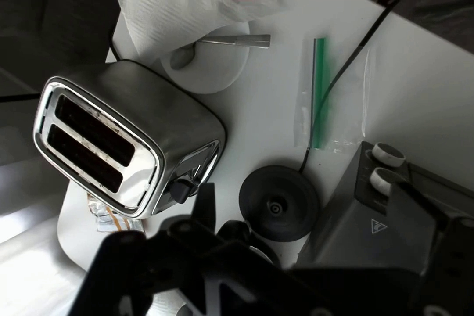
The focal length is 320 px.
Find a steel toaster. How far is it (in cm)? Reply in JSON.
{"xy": [133, 123], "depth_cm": 41.9}
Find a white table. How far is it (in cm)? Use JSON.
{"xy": [264, 118], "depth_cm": 53.7}
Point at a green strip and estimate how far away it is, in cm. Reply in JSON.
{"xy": [321, 66], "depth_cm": 48.6}
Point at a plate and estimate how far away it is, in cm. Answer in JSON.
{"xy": [216, 79], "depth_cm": 54.1}
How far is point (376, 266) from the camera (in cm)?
34.0
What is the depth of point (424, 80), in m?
0.447
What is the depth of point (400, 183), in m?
0.153
